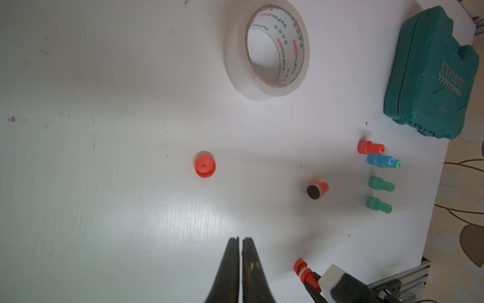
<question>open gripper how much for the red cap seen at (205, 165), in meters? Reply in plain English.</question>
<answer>The estimated width of the red cap seen at (205, 165) is 0.026 m.</answer>
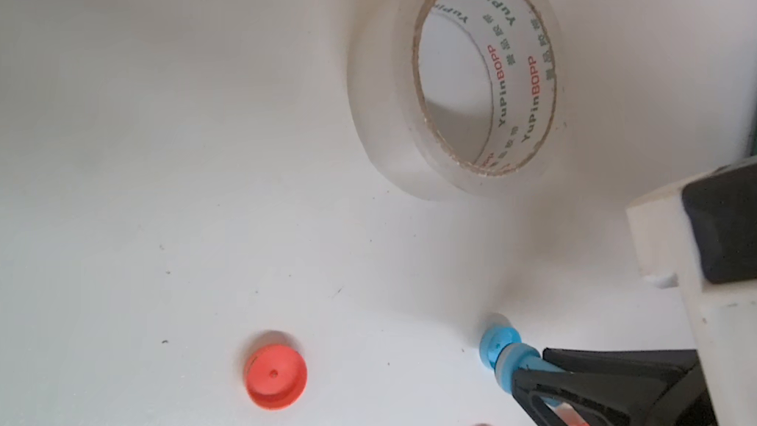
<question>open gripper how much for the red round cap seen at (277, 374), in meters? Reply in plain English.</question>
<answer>The estimated width of the red round cap seen at (277, 374) is 0.026 m.</answer>
